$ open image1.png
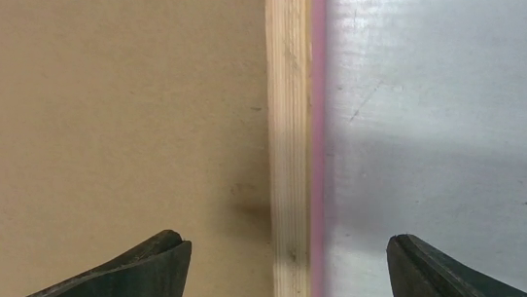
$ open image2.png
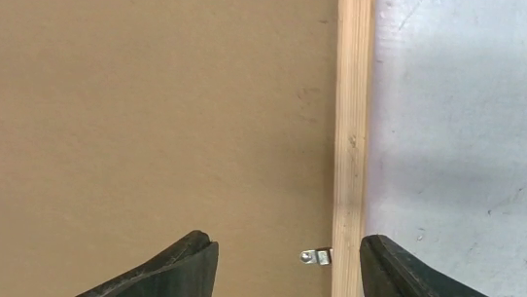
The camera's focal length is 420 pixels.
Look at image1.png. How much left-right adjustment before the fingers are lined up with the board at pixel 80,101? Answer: 9.1 cm to the left or so.
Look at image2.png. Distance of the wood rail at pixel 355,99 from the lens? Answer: It's about 20.3 cm away.
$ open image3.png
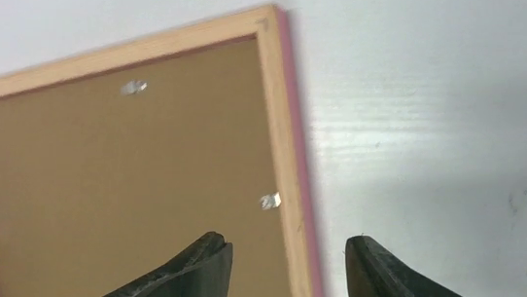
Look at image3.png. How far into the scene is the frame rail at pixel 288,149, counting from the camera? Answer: I'd say 28.3 cm.
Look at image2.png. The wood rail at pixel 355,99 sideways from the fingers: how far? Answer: Approximately 3.3 cm to the right.
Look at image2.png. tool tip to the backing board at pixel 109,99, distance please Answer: The gap is 14.4 cm.
